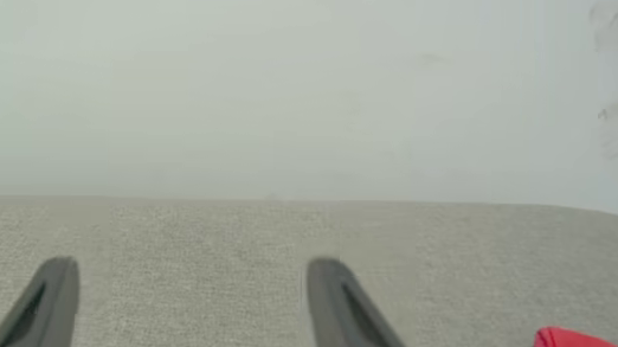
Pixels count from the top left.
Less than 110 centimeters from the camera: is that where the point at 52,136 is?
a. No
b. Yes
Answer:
b. Yes
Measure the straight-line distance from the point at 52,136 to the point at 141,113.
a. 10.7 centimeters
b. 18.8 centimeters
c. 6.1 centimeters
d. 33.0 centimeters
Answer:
a. 10.7 centimeters
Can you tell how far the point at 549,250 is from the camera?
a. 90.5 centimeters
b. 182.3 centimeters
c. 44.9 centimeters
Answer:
c. 44.9 centimeters
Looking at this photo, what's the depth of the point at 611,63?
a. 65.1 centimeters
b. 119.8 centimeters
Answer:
a. 65.1 centimeters
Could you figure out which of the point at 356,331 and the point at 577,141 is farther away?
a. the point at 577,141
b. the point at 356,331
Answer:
a. the point at 577,141
